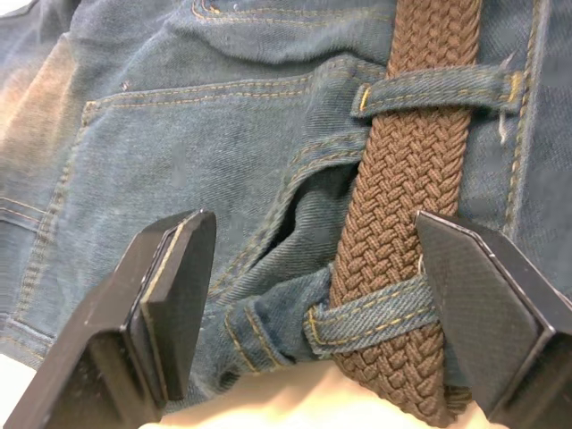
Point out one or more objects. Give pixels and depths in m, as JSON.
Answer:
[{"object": "belt", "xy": [392, 224], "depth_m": 0.104}]

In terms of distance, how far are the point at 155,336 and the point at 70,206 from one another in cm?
18.1

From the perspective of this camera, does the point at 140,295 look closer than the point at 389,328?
Yes

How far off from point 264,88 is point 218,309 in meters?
0.101

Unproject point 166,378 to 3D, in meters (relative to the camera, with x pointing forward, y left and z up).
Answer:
(0.069, 0.023, -0.033)

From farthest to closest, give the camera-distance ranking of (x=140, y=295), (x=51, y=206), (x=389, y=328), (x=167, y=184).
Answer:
(x=51, y=206)
(x=167, y=184)
(x=389, y=328)
(x=140, y=295)

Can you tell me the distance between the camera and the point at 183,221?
0.087 m

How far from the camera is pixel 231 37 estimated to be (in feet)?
0.588

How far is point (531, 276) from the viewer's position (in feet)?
0.217

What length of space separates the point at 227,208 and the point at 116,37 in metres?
0.166

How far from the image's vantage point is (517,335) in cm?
6.2

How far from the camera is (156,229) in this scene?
3.20 inches

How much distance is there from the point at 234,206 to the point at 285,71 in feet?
0.222

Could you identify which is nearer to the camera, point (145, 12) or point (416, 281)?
point (416, 281)

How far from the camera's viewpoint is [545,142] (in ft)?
0.355

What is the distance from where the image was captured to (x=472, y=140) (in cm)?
11.1

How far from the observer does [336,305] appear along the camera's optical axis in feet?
0.335

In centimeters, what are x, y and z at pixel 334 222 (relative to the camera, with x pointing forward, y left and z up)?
(12.1, -1.7, -0.3)
